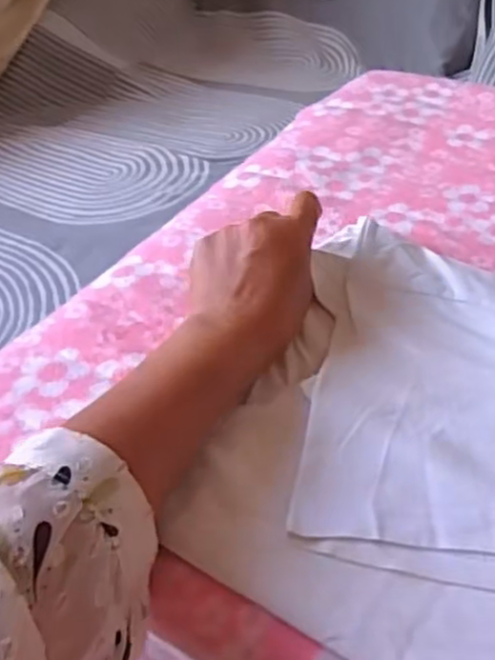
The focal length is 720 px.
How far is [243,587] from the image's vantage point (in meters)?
0.345

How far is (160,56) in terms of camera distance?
161.3cm

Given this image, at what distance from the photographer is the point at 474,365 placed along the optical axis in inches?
16.93

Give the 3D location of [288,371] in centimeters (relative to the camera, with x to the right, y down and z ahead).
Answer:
(2.6, 2.6, 45.1)

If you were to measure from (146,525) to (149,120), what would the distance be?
114.6 centimetres

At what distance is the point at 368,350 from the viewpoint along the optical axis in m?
0.437

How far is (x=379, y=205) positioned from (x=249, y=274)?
0.198 metres

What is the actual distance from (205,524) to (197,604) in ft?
0.119

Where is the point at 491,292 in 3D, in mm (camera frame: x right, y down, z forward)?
(163, -25, 470)

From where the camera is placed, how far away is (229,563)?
1.156ft

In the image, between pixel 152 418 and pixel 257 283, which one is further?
pixel 257 283

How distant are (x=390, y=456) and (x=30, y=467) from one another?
0.178 meters

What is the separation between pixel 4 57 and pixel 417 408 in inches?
54.25

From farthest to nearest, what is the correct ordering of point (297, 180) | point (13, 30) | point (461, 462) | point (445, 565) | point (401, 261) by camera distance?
1. point (13, 30)
2. point (297, 180)
3. point (401, 261)
4. point (461, 462)
5. point (445, 565)

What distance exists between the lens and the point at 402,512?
35.8 centimetres

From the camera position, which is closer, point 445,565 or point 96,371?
point 445,565

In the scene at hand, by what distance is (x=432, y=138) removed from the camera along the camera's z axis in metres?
0.666

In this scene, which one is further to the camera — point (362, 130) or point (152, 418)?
point (362, 130)

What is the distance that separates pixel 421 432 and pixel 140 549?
0.158 meters

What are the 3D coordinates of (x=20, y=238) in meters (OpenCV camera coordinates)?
(-0.330, -0.136, 1.077)

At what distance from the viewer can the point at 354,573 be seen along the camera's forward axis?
1.112ft

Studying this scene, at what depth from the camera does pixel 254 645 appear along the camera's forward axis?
1.107 feet

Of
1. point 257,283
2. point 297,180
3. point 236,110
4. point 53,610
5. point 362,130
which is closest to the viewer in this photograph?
point 53,610
